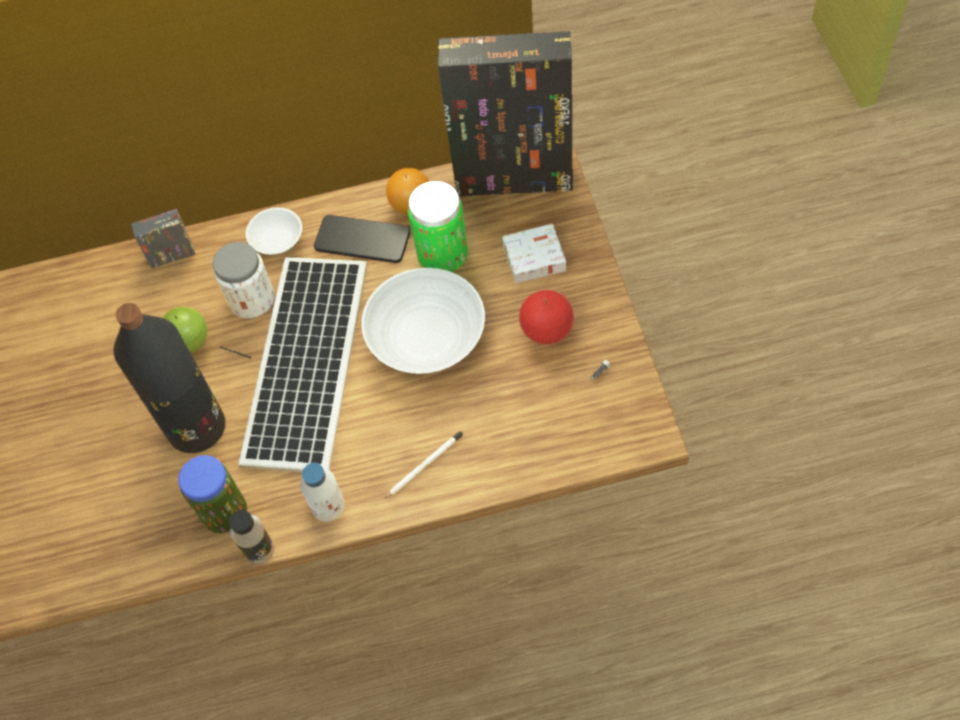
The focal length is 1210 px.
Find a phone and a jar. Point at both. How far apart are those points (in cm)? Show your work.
Phone: pixel (362, 238), depth ~ 190.4 cm
Jar: pixel (438, 226), depth ~ 176.5 cm
Difference across the image ~ 12.5 cm
Depth difference = 190.4 - 176.5 = 13.9 cm
Distance = sqrt(difference across the image**2 + depth difference**2) = sqrt(12.5**2 + 13.9**2) = 18.7 cm
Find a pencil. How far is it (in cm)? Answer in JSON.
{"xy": [425, 464], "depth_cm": 170.1}
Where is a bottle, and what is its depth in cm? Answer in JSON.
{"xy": [321, 492], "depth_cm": 160.6}
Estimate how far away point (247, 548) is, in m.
1.599
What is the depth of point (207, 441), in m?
1.730
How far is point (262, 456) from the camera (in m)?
1.715
